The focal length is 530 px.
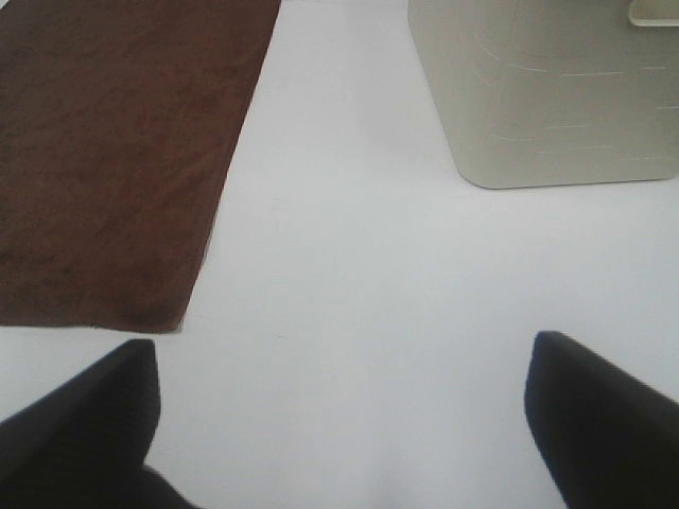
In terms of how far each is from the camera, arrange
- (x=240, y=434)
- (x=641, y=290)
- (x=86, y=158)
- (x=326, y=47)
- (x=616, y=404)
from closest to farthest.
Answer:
1. (x=616, y=404)
2. (x=240, y=434)
3. (x=641, y=290)
4. (x=86, y=158)
5. (x=326, y=47)

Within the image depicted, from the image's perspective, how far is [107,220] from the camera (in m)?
0.448

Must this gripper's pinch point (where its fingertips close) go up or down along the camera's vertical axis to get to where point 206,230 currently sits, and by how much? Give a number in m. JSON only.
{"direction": "up", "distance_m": 0.036}

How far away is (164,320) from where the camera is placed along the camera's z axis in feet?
1.280

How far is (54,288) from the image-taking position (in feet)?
1.328

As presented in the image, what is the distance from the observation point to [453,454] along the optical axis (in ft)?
1.110

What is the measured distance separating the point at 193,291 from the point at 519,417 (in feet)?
0.819

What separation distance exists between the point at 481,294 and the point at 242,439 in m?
0.205

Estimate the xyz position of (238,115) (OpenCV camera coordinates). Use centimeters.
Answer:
(-10.3, -12.3, 53.8)

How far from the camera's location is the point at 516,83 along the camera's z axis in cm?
38.5

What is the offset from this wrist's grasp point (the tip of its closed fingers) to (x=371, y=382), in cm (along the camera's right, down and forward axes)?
(2.2, 6.9, 24.6)

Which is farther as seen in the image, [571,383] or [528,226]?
[528,226]

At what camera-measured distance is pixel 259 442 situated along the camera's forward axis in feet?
1.112

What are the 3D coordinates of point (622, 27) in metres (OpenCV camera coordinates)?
(0.184, -0.136, 0.349)

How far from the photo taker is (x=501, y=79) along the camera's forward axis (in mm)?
389

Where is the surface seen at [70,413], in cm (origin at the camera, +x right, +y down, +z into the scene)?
(-4.3, 2.8, 8.5)

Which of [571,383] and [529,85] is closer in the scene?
[571,383]

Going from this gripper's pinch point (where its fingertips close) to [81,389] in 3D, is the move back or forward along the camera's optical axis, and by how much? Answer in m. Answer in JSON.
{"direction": "back", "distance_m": 0.027}

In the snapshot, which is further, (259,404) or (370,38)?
(370,38)

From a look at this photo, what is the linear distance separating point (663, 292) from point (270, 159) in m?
0.350

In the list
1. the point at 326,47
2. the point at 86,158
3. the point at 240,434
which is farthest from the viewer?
the point at 326,47

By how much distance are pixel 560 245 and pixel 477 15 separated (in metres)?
0.197

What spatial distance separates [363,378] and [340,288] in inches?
2.93

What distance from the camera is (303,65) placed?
1.958 feet

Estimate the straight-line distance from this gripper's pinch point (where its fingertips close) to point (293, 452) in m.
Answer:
0.241

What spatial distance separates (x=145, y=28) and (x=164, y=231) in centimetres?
31.6

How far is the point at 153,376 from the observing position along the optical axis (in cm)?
11.5
